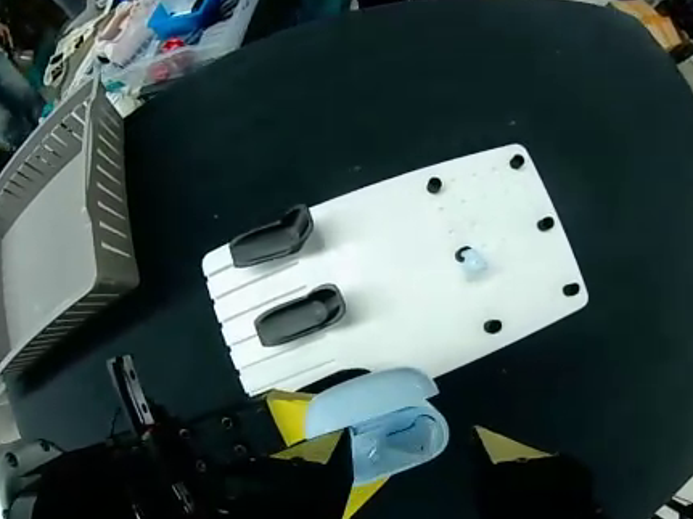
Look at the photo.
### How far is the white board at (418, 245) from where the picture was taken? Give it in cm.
25.8

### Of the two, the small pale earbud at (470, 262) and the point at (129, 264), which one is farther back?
point at (129, 264)

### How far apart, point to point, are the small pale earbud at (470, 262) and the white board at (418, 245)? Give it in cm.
4.7

